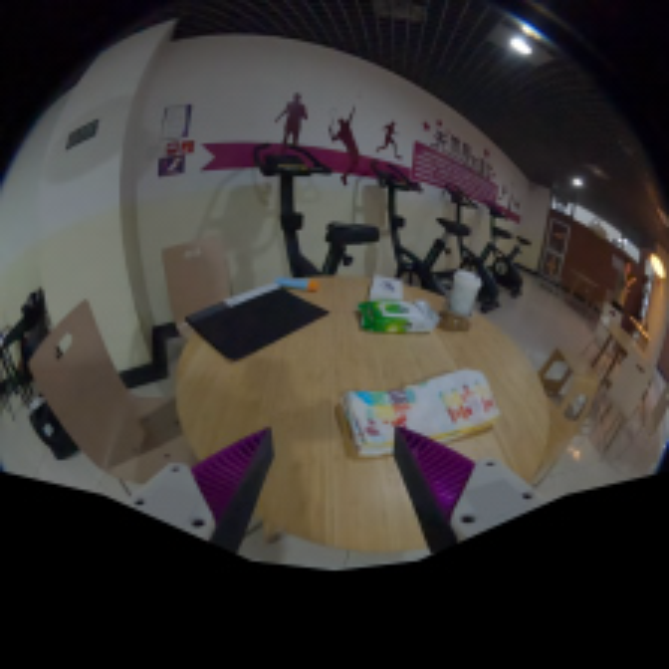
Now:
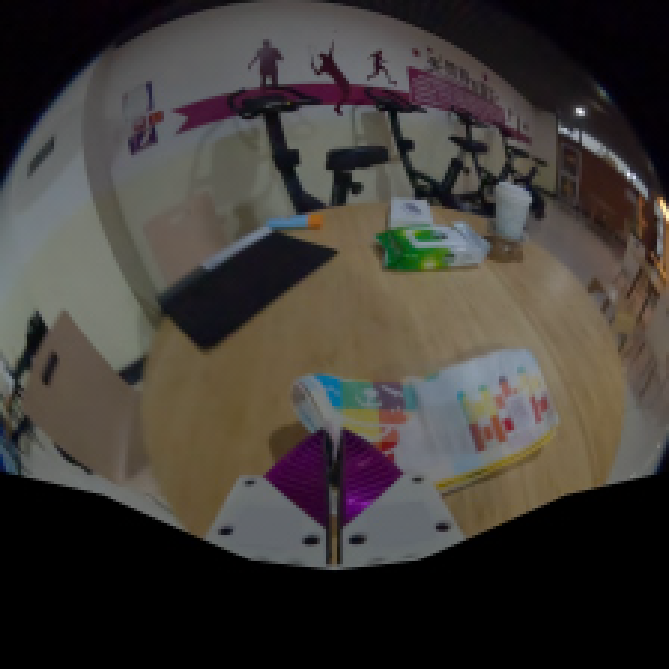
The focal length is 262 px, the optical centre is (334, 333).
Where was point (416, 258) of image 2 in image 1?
[384, 324]
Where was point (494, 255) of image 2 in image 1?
[443, 326]
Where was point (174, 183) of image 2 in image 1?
[189, 217]
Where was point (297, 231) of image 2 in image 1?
[298, 291]
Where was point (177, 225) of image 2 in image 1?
[191, 259]
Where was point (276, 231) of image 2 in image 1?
[282, 287]
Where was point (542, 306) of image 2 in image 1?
[474, 362]
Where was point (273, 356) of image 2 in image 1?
[281, 372]
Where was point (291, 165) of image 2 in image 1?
[294, 227]
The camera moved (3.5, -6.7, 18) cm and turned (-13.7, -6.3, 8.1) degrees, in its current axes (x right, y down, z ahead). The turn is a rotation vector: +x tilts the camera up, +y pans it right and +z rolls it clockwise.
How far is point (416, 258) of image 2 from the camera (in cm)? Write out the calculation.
Same point in image 1: (384, 324)
Lens distortion: small
Without the rotation = (384, 324) rotated by (13.7, 6.3, -8.1) degrees = (411, 249)
Disparity in y = 249 - 258 = -9 px, too small to triangulate
Depth: about 43.4 cm
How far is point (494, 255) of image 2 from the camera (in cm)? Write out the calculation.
Same point in image 1: (443, 326)
Lens distortion: too large to triangulate
Depth: about 46.1 cm
